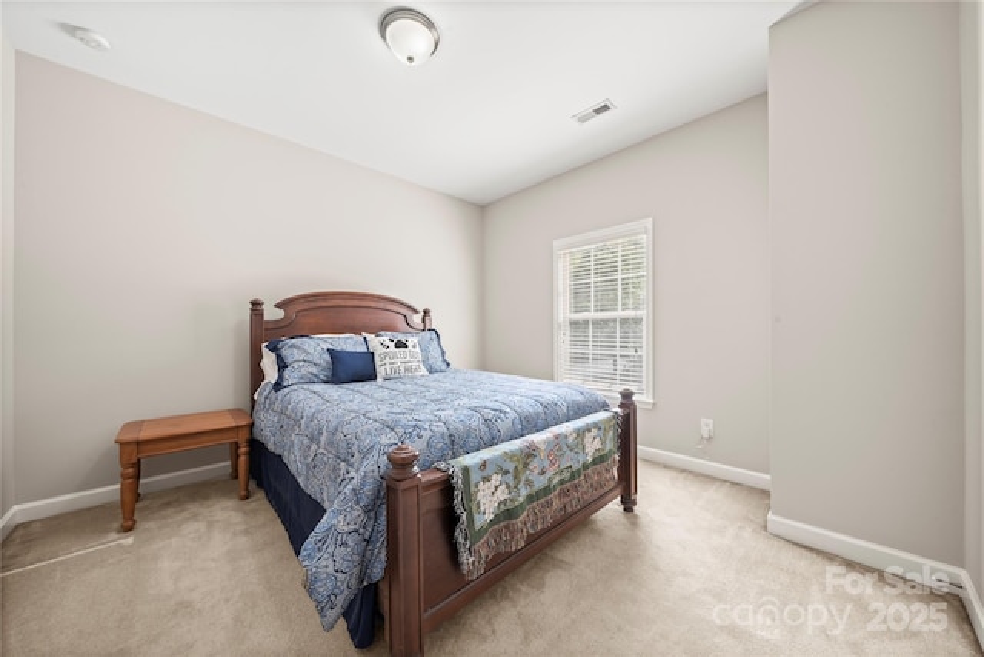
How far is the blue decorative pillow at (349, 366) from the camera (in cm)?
261.4
